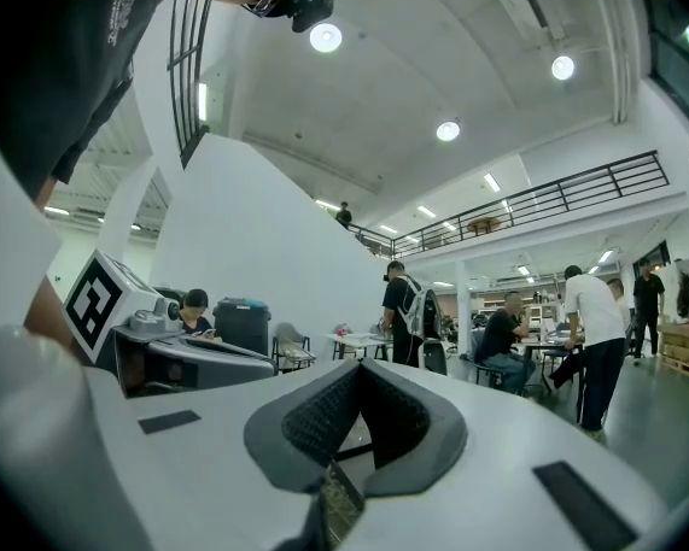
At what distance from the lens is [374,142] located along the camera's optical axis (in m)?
4.572

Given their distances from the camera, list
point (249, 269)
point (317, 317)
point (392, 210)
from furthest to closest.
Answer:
point (392, 210) → point (317, 317) → point (249, 269)

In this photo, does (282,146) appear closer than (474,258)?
No

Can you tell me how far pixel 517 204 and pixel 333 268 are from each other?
4328 millimetres

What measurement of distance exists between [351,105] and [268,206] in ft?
11.844

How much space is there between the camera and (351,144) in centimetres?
472.4

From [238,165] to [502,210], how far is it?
5.689 meters

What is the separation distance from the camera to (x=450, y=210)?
646.3 cm

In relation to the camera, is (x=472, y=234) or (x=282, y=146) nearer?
(x=472, y=234)

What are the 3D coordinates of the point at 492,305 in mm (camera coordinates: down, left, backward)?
(768, -3596, -3634)

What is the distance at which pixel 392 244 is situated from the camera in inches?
235.29

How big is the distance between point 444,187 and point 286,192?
15.679 feet

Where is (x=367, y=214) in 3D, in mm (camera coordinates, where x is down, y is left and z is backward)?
(-2641, -962, -7540)

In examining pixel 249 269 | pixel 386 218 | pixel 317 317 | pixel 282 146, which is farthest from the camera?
pixel 386 218

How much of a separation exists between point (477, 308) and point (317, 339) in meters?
3.572

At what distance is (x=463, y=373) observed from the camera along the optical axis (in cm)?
256.7

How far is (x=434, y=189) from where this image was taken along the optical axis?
16.050ft

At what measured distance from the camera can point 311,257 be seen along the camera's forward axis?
114.91 inches

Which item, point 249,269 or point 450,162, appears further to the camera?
point 450,162

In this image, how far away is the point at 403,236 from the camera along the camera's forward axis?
5809 millimetres

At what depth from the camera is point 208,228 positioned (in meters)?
2.131

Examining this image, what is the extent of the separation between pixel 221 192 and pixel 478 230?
5.539 m

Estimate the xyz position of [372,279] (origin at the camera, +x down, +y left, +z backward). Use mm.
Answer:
(73, -542, -3550)
